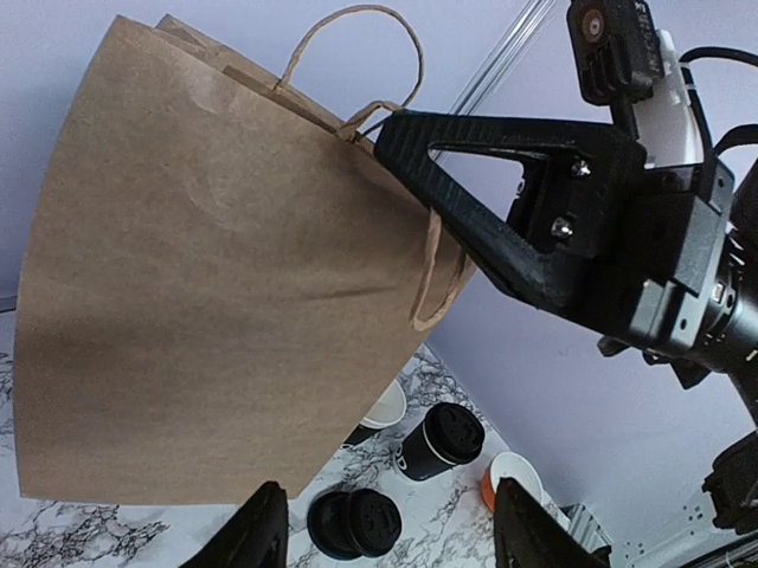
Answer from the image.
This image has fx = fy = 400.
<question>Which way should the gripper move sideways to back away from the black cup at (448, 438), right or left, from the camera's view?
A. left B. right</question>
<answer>A</answer>
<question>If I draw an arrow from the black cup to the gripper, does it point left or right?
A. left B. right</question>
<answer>A</answer>
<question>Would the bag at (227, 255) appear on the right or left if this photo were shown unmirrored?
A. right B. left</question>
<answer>B</answer>
